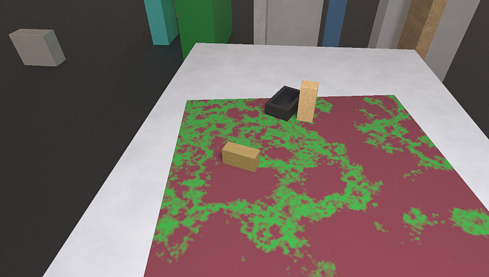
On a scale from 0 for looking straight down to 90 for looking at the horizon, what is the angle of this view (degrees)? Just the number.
51
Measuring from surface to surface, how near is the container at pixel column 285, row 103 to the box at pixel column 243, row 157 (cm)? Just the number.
12
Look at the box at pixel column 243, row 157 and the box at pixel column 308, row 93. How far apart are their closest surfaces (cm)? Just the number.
13
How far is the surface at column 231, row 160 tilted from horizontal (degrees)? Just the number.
90
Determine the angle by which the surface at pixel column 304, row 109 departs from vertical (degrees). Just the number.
0
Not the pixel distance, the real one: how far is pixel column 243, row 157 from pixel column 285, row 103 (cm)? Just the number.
18
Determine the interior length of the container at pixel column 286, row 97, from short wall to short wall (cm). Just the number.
6
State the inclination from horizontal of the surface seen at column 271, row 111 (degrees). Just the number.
90
